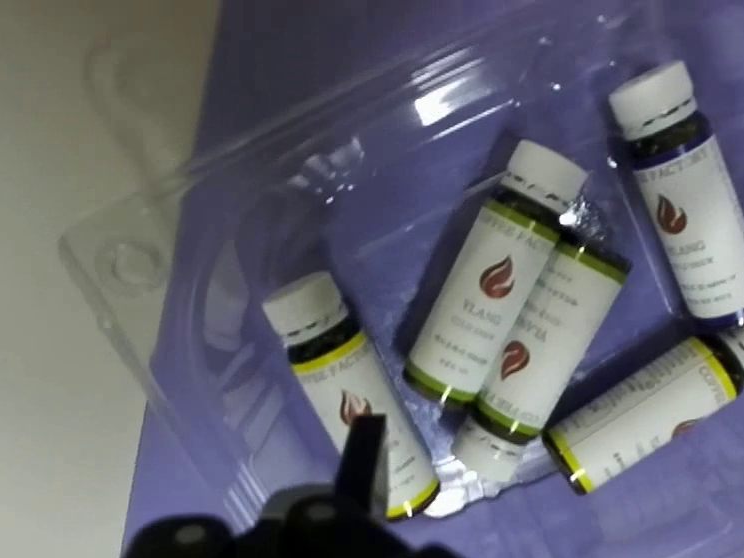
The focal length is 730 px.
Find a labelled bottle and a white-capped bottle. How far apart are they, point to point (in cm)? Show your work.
Labelled bottle: pixel (675, 153), depth ≈ 20.6 cm
White-capped bottle: pixel (338, 368), depth ≈ 21.1 cm
Offset in the image plane ≈ 11.3 cm
Depth offset = 21.1 − 20.6 = 0.5 cm
Total distance = √(offset in the image plane² + depth offset²) = √(11.3² + 0.5²) = 11.3 cm
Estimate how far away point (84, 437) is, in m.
0.233
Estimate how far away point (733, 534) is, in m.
0.269
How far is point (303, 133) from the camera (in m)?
0.212
